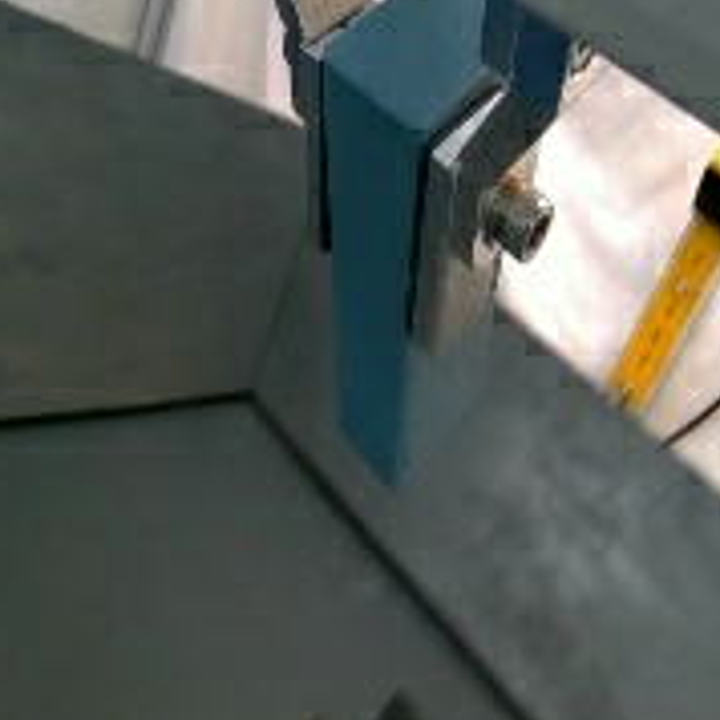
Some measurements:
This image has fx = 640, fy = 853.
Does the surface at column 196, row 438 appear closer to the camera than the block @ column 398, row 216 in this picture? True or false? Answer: false
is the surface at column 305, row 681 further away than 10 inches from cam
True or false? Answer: true
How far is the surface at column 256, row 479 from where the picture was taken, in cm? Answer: 48.8 centimeters
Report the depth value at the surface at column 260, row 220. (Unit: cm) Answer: 58.9 centimeters
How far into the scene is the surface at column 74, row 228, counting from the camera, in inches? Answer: 17.2 inches
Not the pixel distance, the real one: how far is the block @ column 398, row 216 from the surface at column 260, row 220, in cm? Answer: 48.4 centimeters
